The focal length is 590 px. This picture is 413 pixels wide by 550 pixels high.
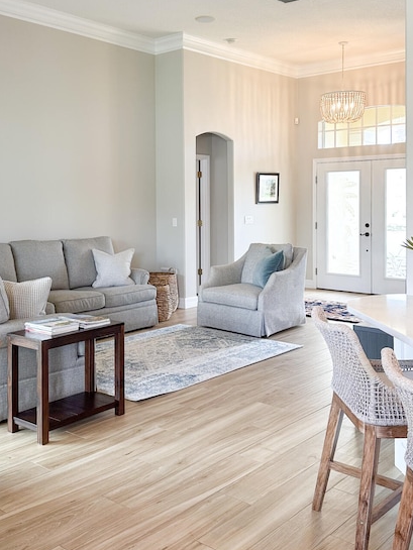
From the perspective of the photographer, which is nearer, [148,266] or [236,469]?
[236,469]

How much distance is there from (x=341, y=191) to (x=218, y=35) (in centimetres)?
294

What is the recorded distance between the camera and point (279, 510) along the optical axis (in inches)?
107

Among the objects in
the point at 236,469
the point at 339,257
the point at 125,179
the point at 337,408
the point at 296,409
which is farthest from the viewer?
the point at 339,257

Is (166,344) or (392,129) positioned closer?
(166,344)

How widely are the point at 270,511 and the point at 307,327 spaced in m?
3.88

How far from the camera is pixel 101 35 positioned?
21.7ft

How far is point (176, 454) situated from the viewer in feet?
10.8

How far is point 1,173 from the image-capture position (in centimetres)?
575

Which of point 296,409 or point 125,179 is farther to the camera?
point 125,179

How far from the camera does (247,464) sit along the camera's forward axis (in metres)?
3.17

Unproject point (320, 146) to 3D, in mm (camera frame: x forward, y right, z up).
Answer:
(8767, 1689, 1907)

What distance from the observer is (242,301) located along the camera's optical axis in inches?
236

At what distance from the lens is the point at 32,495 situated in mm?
2790

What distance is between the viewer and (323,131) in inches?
343

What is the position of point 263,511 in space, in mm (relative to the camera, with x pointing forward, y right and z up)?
(2711, 245, -1035)

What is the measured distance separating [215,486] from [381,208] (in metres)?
6.08

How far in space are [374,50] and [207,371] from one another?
5.41 m

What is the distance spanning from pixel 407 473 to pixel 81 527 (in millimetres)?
1363

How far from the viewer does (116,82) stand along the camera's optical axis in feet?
22.6

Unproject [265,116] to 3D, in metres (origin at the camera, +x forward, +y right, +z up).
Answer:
(8.41, 0.84, 2.28)

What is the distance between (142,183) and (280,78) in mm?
2877

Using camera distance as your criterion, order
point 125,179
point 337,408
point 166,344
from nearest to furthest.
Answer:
1. point 337,408
2. point 166,344
3. point 125,179
